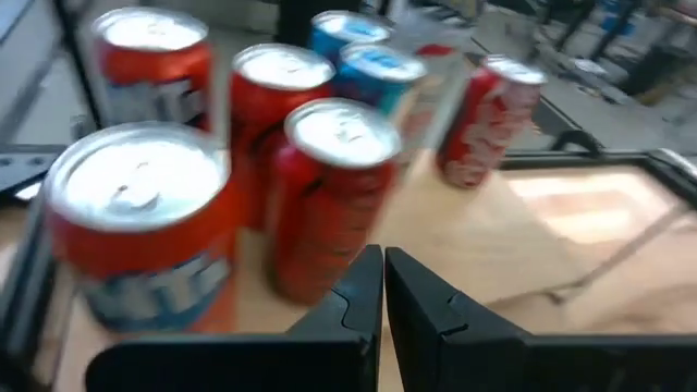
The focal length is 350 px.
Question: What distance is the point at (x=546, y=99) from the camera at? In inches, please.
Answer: 126.9 inches.

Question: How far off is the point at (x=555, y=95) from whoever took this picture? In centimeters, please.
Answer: 335.9 centimeters.

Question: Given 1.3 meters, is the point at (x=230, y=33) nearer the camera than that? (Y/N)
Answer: N.

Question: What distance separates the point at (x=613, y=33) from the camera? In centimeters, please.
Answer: 395.4 centimeters.

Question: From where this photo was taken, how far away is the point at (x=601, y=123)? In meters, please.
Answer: 3.145 meters.

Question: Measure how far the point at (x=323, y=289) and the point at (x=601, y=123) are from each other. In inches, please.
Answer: 148.7 inches.

